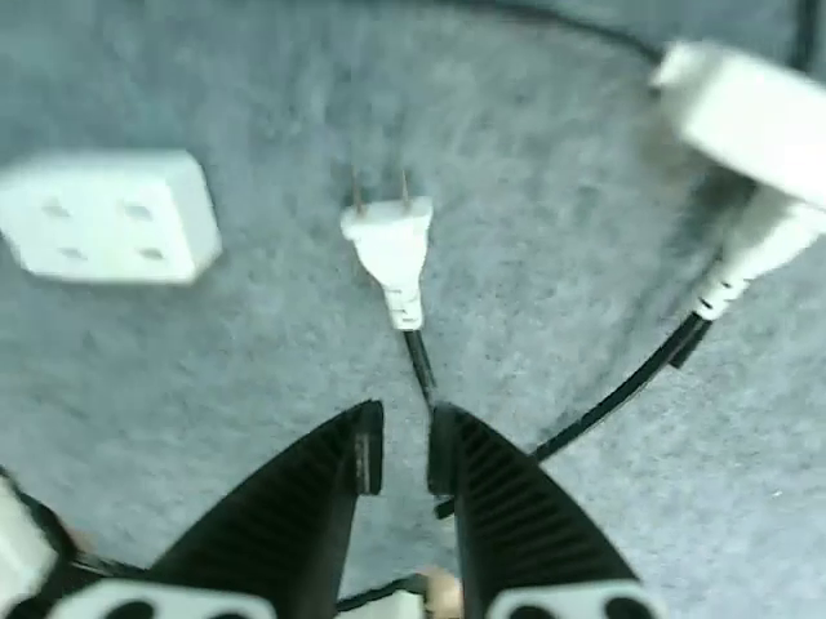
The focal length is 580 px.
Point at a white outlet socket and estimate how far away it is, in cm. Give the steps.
Position in the image: (121, 216)
Endpoints: (110, 152), (110, 283)
Span in pixels = 283 - 152 = 131 px
Physical span ≈ 3.5 cm
Depth = focal length * physical span / span in pixels = 580 * 3.5 / 131 = 15.5 cm
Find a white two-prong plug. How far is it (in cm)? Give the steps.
Position in the image: (385, 231)
Endpoints: (355, 247), (426, 254)
Span in pixels = sqrt((426 - 355)^2 + (254 - 247)^2) = 71 px
Physical span ≈ 1.9 cm
Depth = focal length * physical span / span in pixels = 580 * 1.9 / 71 = 15.5 cm
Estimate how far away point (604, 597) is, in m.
0.08
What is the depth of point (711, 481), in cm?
21.8
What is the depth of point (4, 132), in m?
0.15
